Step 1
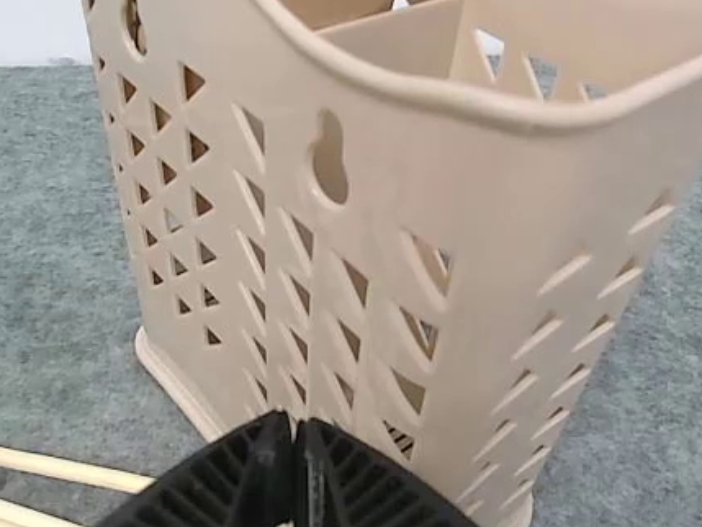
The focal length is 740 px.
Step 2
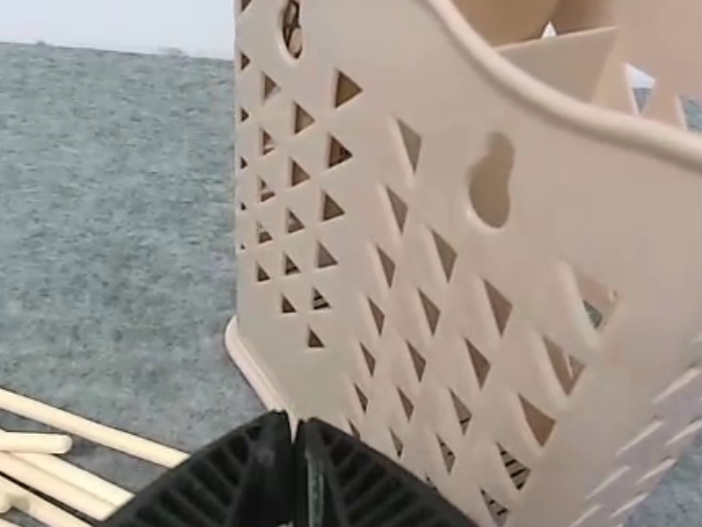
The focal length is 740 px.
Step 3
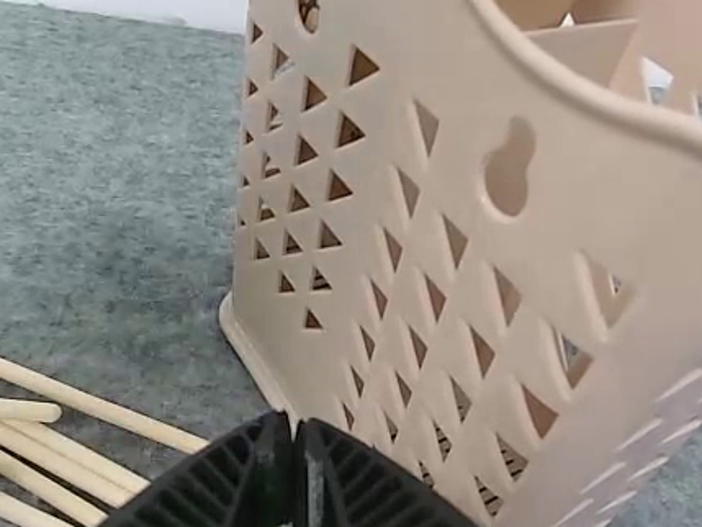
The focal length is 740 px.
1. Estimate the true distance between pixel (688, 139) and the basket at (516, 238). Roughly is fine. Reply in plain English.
Going straight from pixel (688, 139) to the basket at (516, 238) covers 4 cm.
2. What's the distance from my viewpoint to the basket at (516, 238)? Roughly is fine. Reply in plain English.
The basket at (516, 238) has a depth from the camera of 13 cm.
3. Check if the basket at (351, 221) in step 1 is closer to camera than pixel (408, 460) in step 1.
Yes.
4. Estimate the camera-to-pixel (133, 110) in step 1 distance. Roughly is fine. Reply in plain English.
Pixel (133, 110) in step 1 appears at a camera distance of 18 cm.
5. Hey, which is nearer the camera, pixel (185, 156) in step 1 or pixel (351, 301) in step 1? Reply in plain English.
Comparing pixel (185, 156) in step 1 with pixel (351, 301) in step 1, the nearer to the camera is pixel (351, 301) in step 1.
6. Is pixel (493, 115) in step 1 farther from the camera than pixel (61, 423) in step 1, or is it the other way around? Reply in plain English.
Comparing how far pixel (493, 115) in step 1 and pixel (61, 423) in step 1 are from the camera, the farther is pixel (61, 423) in step 1.
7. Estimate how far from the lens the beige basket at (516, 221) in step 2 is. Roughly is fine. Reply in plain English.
The beige basket at (516, 221) in step 2 sits 12 cm from the camera.
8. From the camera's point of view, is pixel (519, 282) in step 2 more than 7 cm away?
Yes.
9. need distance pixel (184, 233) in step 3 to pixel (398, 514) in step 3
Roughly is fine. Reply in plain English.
Going straight from pixel (184, 233) in step 3 to pixel (398, 514) in step 3 covers 21 cm.
